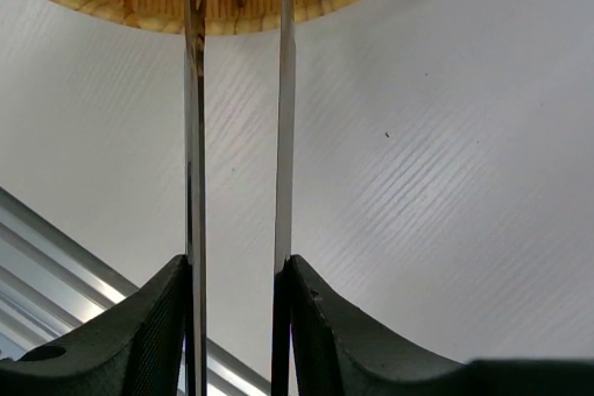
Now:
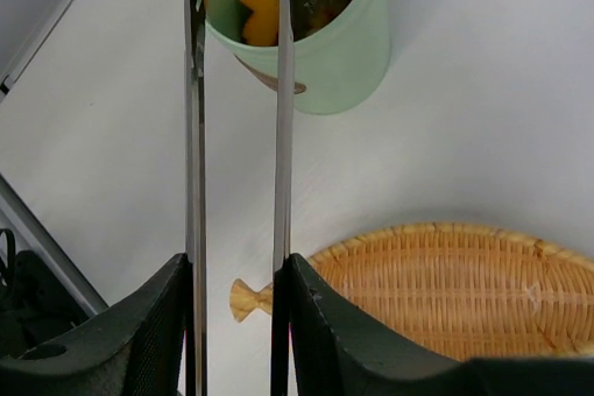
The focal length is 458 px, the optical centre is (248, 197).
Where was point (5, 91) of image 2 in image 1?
out of view
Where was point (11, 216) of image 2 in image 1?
out of view
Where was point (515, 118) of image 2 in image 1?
out of view
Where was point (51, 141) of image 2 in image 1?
out of view
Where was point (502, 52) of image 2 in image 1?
out of view
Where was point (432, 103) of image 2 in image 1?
out of view
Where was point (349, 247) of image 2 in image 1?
out of view
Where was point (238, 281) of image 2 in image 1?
out of view
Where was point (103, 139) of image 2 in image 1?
out of view
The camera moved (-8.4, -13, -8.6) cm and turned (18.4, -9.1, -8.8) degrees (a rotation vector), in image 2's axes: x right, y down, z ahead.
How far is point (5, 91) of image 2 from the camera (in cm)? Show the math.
Same point in image 1: out of view, so can't triangulate
Estimated depth ≈ 51.6 cm
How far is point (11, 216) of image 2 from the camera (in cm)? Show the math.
Same point in image 1: out of view, so can't triangulate
Estimated depth ≈ 47.9 cm
